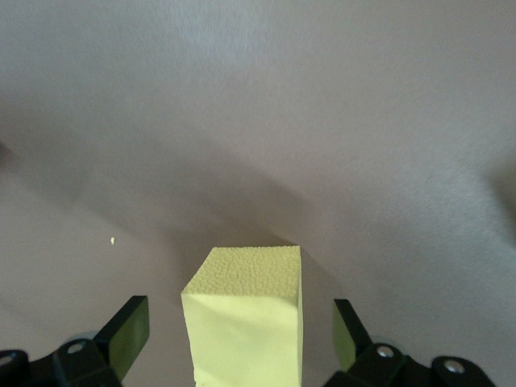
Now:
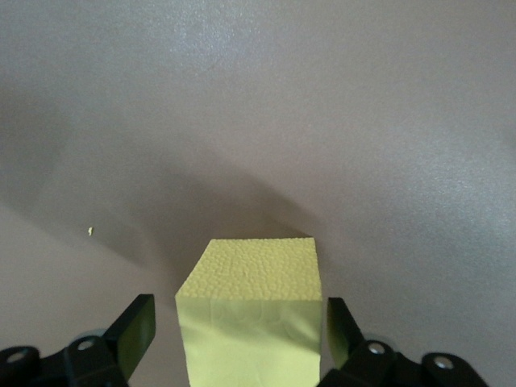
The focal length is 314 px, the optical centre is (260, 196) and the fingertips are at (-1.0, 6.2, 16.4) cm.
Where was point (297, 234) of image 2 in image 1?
[286, 242]
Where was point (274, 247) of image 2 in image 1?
[265, 254]
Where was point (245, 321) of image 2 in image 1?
[236, 315]
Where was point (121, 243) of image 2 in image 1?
[138, 249]
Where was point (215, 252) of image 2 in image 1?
[216, 258]
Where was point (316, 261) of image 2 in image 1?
[298, 265]
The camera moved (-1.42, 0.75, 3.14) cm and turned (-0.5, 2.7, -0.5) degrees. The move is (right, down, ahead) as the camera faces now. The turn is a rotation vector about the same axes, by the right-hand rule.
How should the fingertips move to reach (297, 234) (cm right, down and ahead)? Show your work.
In image 1: (286, 242)
Lens distortion: small
Without the rotation = (286, 242) rotated by (0.5, -2.7, 0.5) degrees = (271, 239)
Parallax in x = 271 − 297 = -26 px
Pixels from centre = 271 − 260 = 11 px
Depth = (focal length × move right − pixels from centre × move ahead) ÷ parallax = (314 × (-1.42) − 11 × 3.14) ÷ (-26) = (-445.88 − 34.54) ÷ (-26) = -480.42 ÷ (-26) = 18.5 cm
Right of the camera = (x − centre x) × depth ÷ focal length = (297 − 260) × 18.5 ÷ 314 = 2.2 cm
Down from the camera = (y − centre y) × depth ÷ focal length = (234 − 196) × 18.5 ÷ 314 = 2.2 cm
From the fingertips = (right, down, depth) − fingertips = (2.2, 2.2, 18.5) − (-1.0, 6.2, 16.4) = (3.2, -4.0, 2.1) cm
Between the fingers? no
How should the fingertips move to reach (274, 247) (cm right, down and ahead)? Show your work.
In image 1: (265, 254)
Lens distortion: small
Without the rotation = (265, 254) rotated by (0.5, -2.7, 0.5) degrees = (250, 251)
Parallax in x = 250 − 274 = -24 px
Pixels from centre = 250 − 260 = -10 px
Depth = (focal length × move right − pixels from centre × move ahead) ÷ parallax = (314 × (-1.42) − (-10) × 3.14) ÷ (-24) = (-445.88 − (-31.4)) ÷ (-24) = -414.48 ÷ (-24) = 17.3 cm
Right of the camera = (x − centre x) × depth ÷ focal length = (274 − 260) × 17.3 ÷ 314 = 0.8 cm
Down from the camera = (y − centre y) × depth ÷ focal length = (247 − 196) × 17.3 ÷ 314 = 2.8 cm
From the fingertips = (right, down, depth) − fingertips = (0.8, 2.8, 17.3) − (-1.0, 6.2, 16.4) = (1.8, -3.4, 0.9) cm
Between the fingers? no
